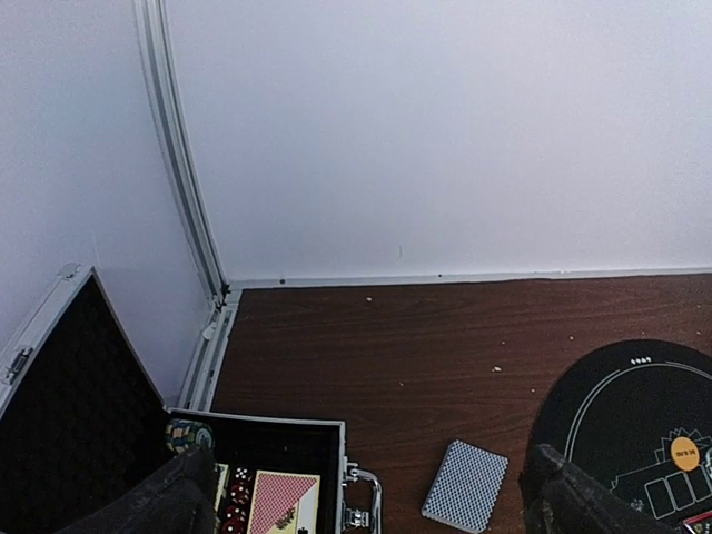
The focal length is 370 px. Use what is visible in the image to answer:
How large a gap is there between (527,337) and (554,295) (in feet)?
0.39

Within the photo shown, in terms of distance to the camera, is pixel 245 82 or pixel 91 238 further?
pixel 245 82

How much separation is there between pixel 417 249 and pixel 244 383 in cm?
33.1

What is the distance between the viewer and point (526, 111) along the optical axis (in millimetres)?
450

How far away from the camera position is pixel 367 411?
413mm

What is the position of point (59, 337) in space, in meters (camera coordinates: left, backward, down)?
(0.221, -0.206, 0.043)

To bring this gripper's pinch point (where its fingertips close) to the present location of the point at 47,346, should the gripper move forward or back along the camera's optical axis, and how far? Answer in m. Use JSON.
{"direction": "forward", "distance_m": 0.096}

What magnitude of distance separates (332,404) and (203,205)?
0.35 metres

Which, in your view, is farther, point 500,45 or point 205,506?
point 500,45

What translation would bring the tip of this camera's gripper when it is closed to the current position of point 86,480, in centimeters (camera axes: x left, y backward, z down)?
(23.8, -13.1, 11.9)

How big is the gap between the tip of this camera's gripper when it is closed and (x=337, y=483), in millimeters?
266

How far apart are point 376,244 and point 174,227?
0.31m

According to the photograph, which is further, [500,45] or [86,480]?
[500,45]

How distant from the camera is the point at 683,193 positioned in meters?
0.51

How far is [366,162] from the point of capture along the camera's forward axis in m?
0.50

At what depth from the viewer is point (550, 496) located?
0.08m

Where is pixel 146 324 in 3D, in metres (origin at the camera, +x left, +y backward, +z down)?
(0.272, -0.408, 0.057)

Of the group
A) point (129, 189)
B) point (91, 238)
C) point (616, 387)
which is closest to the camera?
point (91, 238)

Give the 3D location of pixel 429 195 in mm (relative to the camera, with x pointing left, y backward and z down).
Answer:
(-94, -531, -121)

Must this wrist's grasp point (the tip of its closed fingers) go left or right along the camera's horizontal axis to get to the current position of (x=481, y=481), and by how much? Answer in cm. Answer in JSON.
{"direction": "right", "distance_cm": 11.5}

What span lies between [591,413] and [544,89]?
0.43 meters

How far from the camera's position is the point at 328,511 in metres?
0.30

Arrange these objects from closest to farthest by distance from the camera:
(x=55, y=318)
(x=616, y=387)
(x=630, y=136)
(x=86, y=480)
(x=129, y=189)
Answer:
1. (x=55, y=318)
2. (x=86, y=480)
3. (x=129, y=189)
4. (x=616, y=387)
5. (x=630, y=136)

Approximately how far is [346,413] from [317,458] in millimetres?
73

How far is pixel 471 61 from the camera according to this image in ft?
1.35

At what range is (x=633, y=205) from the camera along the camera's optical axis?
53.0 cm

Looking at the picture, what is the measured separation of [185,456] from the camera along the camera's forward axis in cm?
8.3
